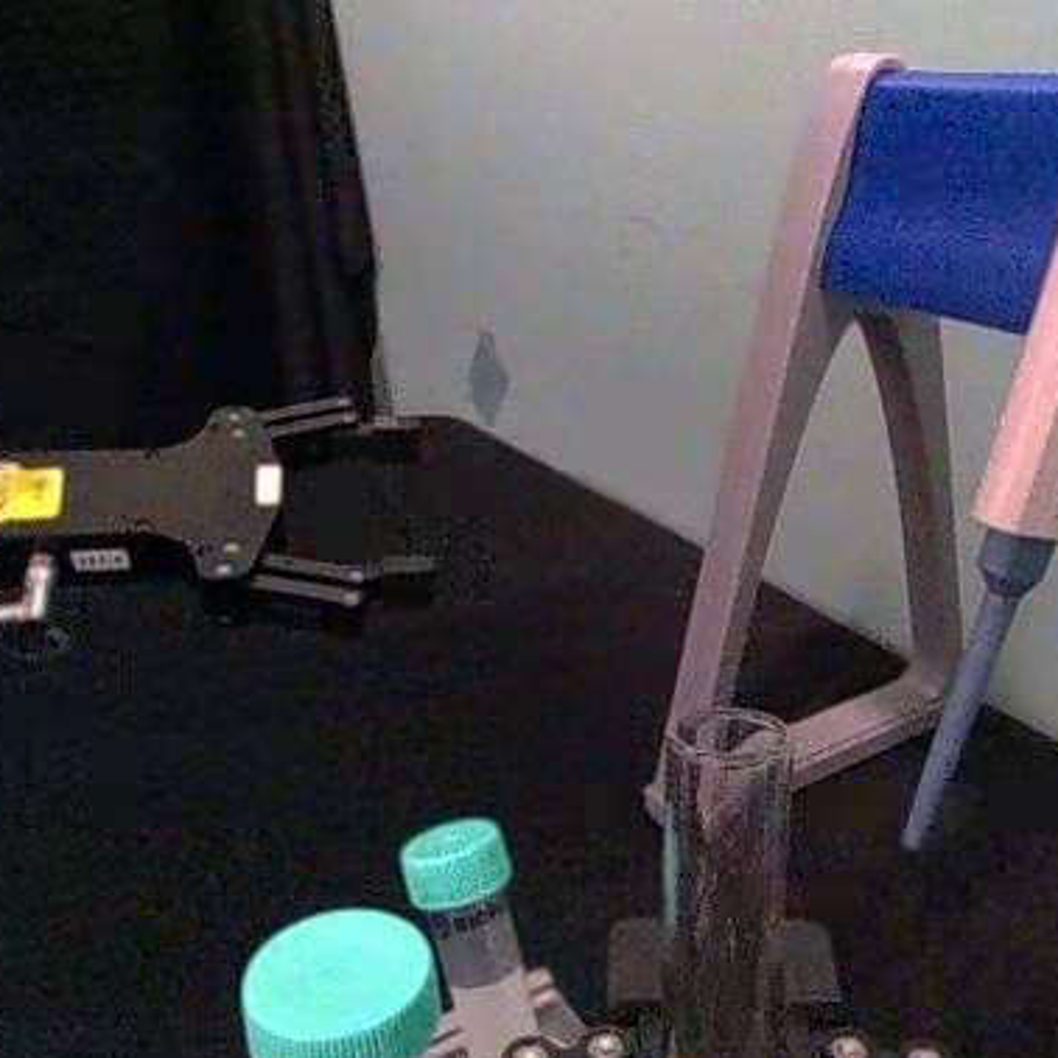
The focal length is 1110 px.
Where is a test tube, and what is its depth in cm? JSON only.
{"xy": [726, 757], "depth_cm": 13.7}
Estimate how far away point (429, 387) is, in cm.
95.7
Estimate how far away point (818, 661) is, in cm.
54.9
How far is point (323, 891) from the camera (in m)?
0.401
